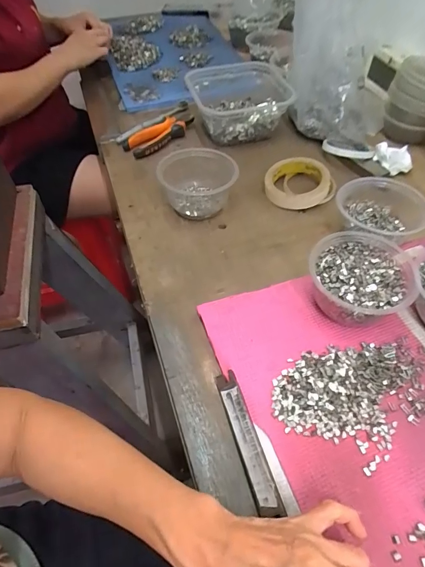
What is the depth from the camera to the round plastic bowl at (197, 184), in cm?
56.7
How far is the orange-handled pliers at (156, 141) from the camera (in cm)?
69.4
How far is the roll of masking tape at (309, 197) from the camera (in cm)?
60.0
